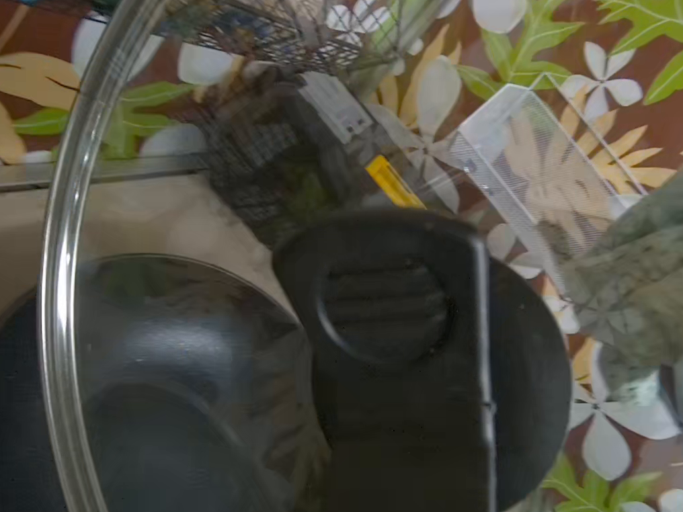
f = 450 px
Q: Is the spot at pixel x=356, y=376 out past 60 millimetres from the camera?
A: Yes
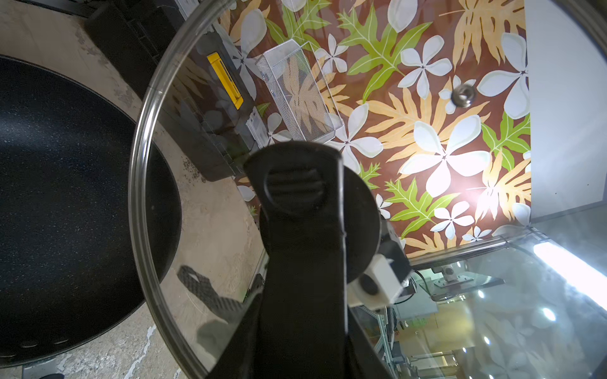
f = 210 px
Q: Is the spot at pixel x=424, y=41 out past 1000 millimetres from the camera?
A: No
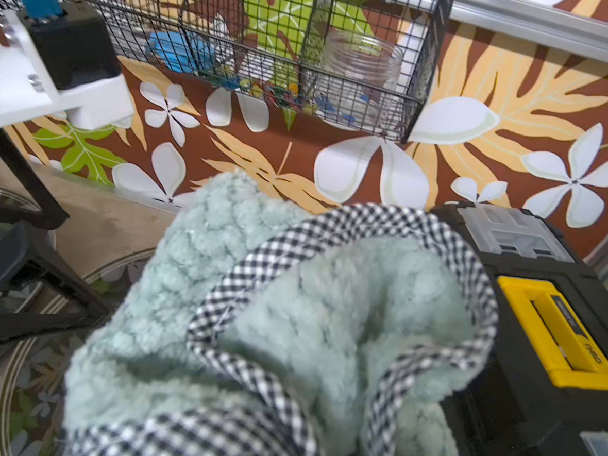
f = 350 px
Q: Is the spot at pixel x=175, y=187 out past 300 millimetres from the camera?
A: Yes
